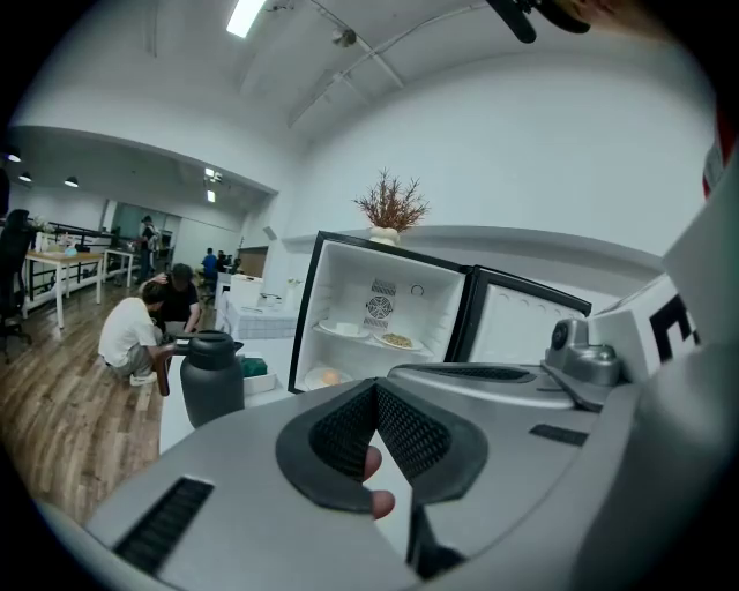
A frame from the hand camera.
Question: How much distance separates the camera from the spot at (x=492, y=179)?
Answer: 61.8 cm.

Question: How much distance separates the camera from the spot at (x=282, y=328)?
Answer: 127.6 cm.

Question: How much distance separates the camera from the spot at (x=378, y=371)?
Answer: 64.4 cm.

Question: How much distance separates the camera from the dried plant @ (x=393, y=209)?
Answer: 53.0 cm.

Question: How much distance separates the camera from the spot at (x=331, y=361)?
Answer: 64.6 cm.

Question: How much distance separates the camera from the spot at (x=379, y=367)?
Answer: 64.5 cm.

